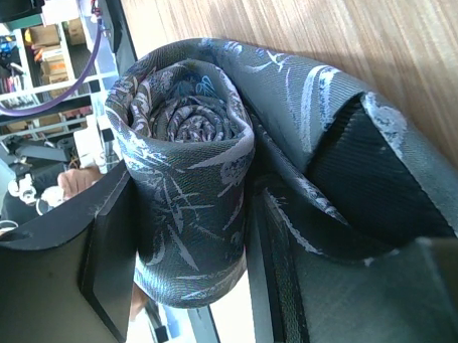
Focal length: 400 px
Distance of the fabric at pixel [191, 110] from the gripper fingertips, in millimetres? 23mm
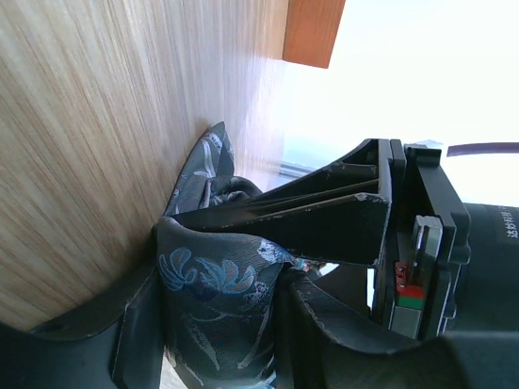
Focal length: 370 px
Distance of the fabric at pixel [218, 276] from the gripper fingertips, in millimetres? 44mm
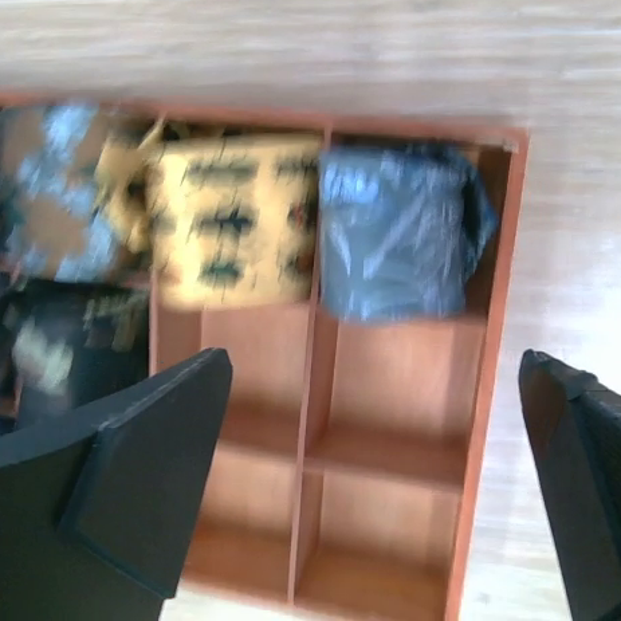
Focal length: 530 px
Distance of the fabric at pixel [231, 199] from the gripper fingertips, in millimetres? 105mm
